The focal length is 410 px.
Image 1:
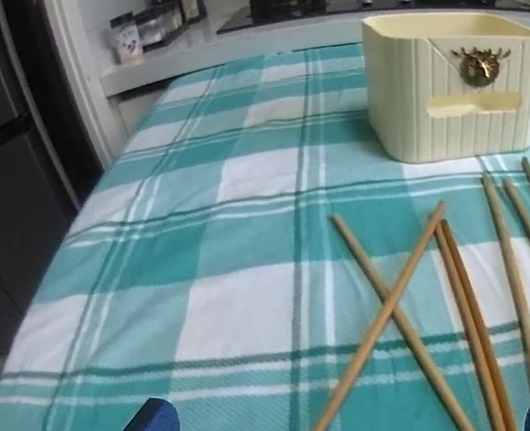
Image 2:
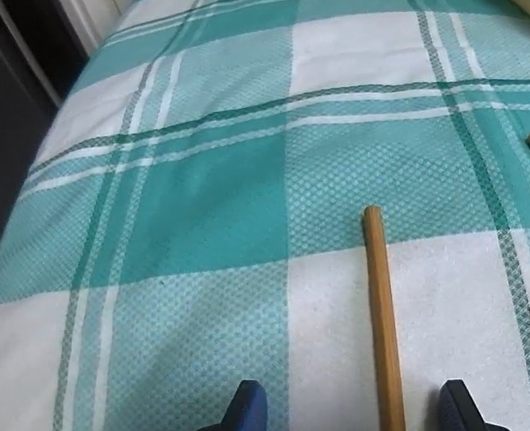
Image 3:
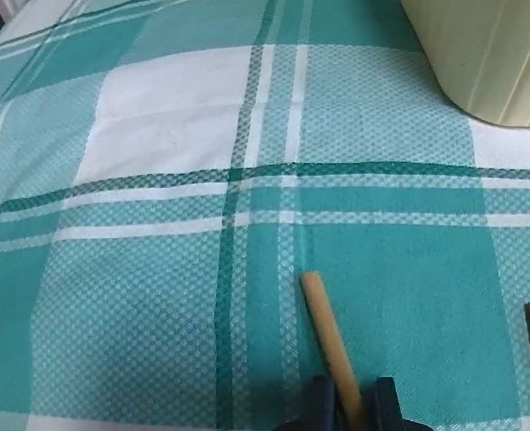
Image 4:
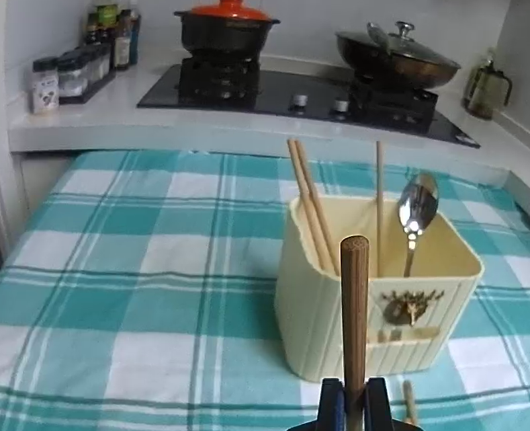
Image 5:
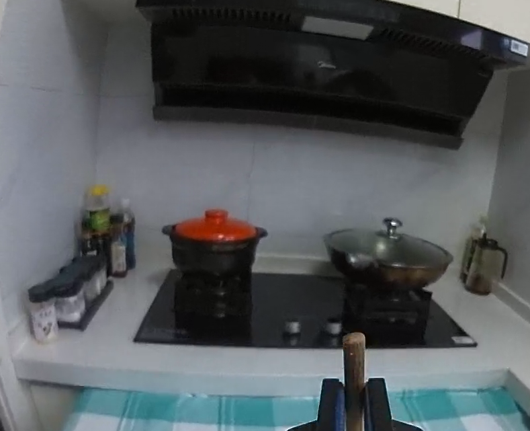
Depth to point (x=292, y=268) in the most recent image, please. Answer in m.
1.245
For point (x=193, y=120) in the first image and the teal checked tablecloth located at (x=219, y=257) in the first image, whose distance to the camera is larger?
point (x=193, y=120) in the first image
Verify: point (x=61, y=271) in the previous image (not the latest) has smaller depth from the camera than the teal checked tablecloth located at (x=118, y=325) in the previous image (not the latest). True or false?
False.
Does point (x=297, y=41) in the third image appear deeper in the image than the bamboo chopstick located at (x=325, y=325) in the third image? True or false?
True.
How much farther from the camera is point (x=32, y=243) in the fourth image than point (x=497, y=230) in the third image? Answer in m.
0.353
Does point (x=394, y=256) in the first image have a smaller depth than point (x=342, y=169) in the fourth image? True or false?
True.
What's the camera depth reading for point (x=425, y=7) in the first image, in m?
0.785
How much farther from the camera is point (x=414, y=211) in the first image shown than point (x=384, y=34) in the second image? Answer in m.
0.085
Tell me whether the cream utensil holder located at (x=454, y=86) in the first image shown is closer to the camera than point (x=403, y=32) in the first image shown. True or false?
True.
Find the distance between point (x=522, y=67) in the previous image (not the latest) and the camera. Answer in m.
1.030
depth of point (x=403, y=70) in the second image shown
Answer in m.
0.204
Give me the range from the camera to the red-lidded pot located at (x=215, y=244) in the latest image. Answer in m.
0.889
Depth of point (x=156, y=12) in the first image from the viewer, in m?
0.897
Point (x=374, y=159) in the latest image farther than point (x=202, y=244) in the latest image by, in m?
0.318
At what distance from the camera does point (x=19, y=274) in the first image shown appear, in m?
1.070
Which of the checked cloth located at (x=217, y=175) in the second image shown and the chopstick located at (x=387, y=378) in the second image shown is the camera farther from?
checked cloth
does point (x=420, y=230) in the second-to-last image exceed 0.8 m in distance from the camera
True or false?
False.
